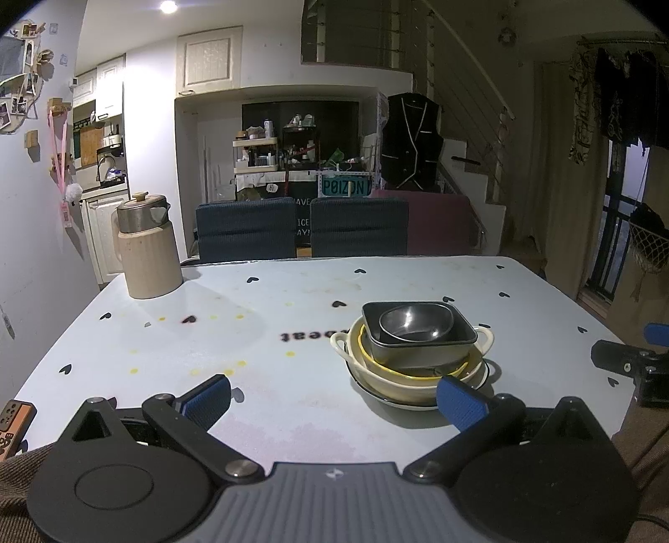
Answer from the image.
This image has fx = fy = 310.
(1) Need the closer of the spot at (351, 282) and the spot at (186, 182) to the camera.
1. the spot at (351, 282) 2. the spot at (186, 182)
Solution: 1
(2) How far off is the spot at (429, 280) from whoever took this picture?
1. 73.8 centimetres 2. 120.2 centimetres 3. 45.3 centimetres
Solution: 1
(3) Taking depth into account, what's the distance between the spot at (364, 386) and the spot at (351, 282)?
1. 119.6 centimetres 2. 67.1 centimetres 3. 37.6 centimetres
Solution: 3
(4) Estimate the distance between the camera and the spot at (364, 386).
1. 17.3 centimetres 2. 37.3 centimetres
Solution: 2
(5) Depth reading at the spot at (514, 315)?
1. 60.2 centimetres 2. 109.7 centimetres
Solution: 1
